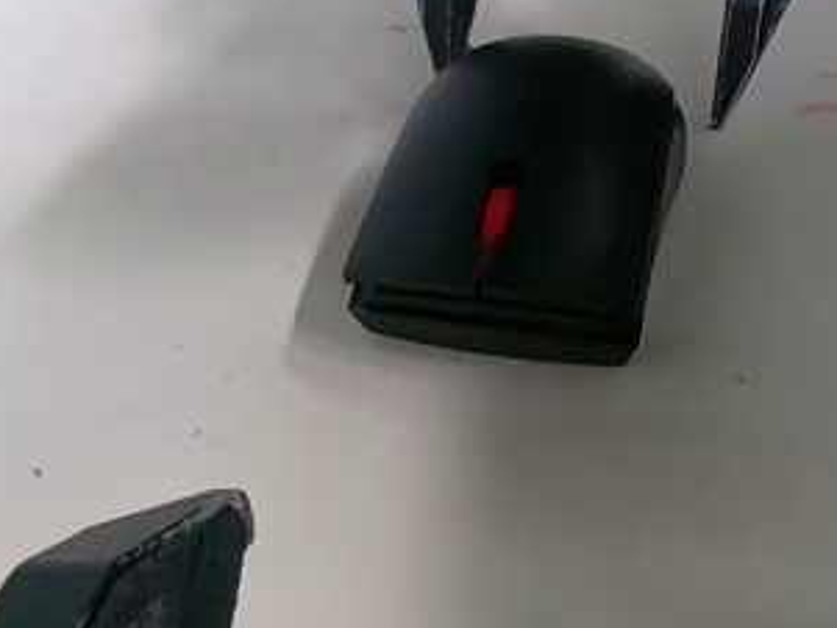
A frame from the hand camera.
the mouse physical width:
0.06 m.
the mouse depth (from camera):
0.20 m.
